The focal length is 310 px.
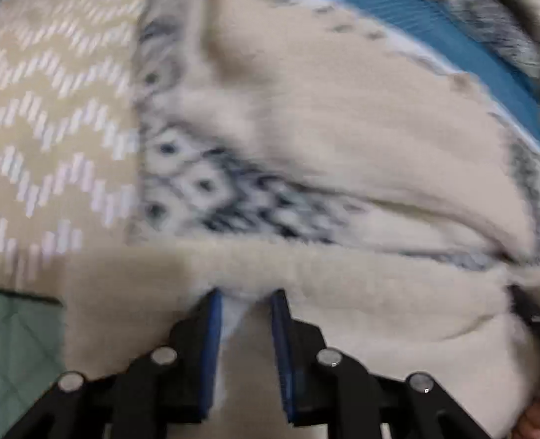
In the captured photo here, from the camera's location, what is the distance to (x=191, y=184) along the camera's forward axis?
12.9cm

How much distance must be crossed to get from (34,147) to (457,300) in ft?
0.790

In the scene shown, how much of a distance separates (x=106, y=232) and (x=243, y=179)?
6.5 cm

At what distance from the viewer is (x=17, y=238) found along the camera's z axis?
0.096 meters

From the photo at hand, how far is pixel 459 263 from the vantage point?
0.572 feet

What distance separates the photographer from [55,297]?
0.317ft

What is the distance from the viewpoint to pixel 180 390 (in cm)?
6.4

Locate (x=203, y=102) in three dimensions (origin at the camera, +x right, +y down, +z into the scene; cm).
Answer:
(-3.1, -5.7, 13.8)

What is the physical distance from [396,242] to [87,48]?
0.207 meters

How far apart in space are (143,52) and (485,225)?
247 mm

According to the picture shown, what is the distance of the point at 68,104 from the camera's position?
4.83 inches

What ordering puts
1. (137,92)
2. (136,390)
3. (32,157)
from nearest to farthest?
(136,390) → (32,157) → (137,92)

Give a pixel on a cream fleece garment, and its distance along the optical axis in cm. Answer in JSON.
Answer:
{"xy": [339, 123], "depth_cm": 15.0}

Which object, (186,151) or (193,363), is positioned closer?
(193,363)

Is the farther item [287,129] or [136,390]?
[287,129]

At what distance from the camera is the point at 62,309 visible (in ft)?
0.316

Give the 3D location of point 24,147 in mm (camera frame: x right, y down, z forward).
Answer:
(-114, -35, 106)

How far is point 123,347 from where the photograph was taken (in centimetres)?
9.5
